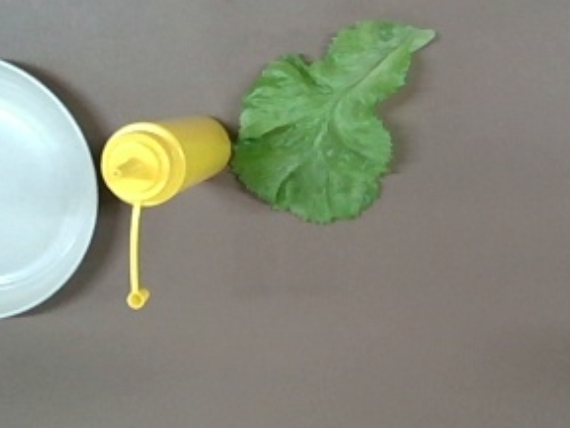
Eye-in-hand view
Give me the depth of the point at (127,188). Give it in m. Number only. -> 0.430
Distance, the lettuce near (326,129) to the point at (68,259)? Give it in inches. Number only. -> 8.5
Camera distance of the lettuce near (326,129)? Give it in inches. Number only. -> 21.4
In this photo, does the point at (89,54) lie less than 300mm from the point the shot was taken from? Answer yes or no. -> no
